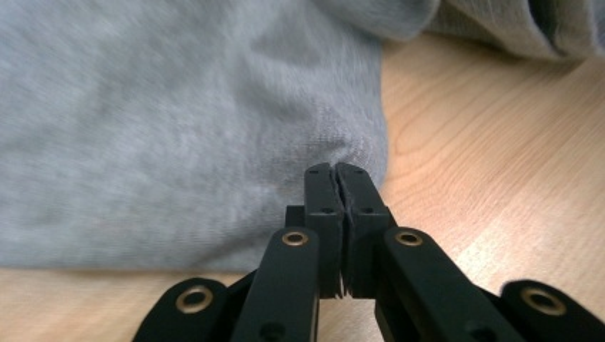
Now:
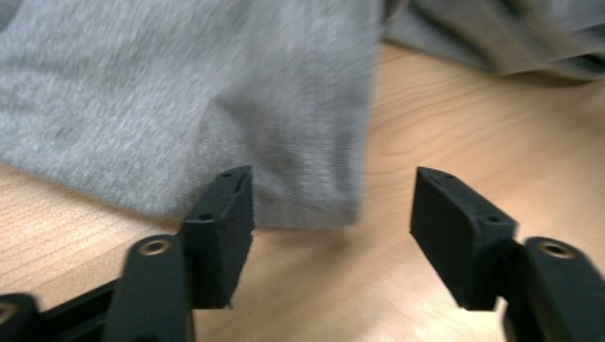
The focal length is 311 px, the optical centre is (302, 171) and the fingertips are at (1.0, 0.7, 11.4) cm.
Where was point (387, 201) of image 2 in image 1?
[410, 208]
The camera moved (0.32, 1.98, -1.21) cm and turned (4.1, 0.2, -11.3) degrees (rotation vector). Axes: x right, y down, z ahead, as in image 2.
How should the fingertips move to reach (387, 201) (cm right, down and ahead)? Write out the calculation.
In image 1: (410, 208)
Lens distortion: small
Without the rotation = (410, 208) rotated by (-4.1, -0.2, 11.3) degrees = (399, 251)
Shift in y = 251 - 201 = 50 px
Pixels from centre = 251 - 171 = 80 px
Depth = (focal length · move down - pixels from centre · move ahead) / shift = (311 · 1.98 - 80 · (-1.21)) / 50 = (615.78 - (-96.8)) / 50 = 712.58 / 50 = 14.3 cm
Right of the camera = (x - centre x) · depth / focal length = (387 - 302) · 14.3 / 311 = 3.9 cm
Down from the camera = (y - centre y) · depth / focal length = (201 - 171) · 14.3 / 311 = 1.4 cm
From the fingertips = (right, down, depth) - fingertips = (3.9, 1.4, 14.3) - (1.0, 0.7, 11.4) = (2.9, 0.7, 2.9) cm
If I closed now, would that point be between the fingertips? no
